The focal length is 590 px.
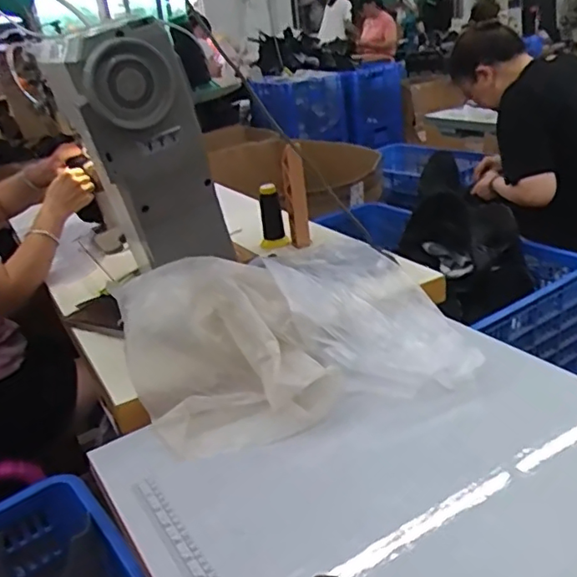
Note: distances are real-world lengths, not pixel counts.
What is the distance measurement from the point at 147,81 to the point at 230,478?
1.704ft

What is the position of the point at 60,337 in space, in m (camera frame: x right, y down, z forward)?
(-0.454, 0.098, 1.170)

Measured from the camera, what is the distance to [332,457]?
2.283 feet

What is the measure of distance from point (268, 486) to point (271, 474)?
1.5 cm

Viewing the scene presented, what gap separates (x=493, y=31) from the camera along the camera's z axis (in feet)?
5.095

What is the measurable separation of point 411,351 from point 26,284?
0.723 m

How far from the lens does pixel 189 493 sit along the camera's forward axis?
0.656 meters

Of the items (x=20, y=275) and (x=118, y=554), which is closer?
(x=118, y=554)

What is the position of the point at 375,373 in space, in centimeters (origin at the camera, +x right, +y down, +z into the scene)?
(10.4, 10.2, 70.1)

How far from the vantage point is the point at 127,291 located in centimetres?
84.1

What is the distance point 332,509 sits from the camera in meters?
0.711

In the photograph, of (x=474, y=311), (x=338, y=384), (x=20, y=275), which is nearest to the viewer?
(x=338, y=384)

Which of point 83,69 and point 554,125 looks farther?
point 554,125

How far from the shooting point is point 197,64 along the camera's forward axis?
100.5 cm

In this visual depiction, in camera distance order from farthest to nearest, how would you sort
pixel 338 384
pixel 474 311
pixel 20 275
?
pixel 474 311, pixel 20 275, pixel 338 384

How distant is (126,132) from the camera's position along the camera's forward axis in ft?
2.594

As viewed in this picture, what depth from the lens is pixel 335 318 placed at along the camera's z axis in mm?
763

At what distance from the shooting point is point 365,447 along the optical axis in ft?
2.305

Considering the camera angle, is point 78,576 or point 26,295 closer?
point 78,576

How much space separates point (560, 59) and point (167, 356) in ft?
4.232

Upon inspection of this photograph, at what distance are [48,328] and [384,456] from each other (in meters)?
0.757

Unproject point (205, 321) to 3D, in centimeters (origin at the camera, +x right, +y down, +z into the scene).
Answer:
(-10.4, 4.1, 74.1)

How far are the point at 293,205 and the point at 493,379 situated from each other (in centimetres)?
52.4
